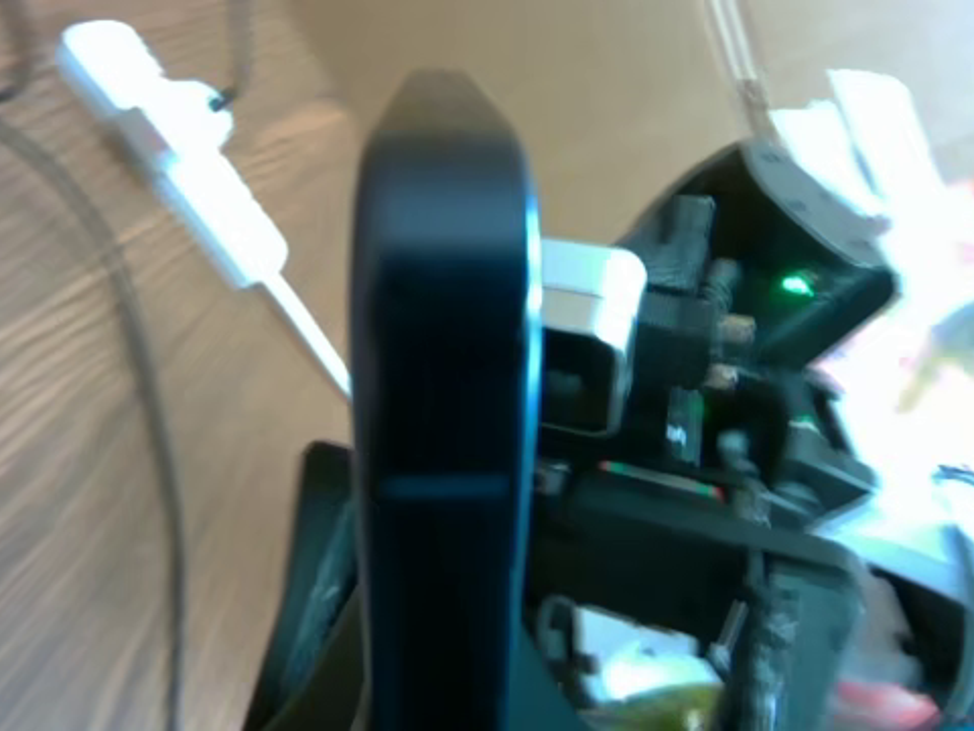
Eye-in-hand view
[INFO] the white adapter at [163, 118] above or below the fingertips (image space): Above
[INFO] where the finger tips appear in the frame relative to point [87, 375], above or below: Below
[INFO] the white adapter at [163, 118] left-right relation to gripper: Left
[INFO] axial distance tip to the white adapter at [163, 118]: 0.40 m
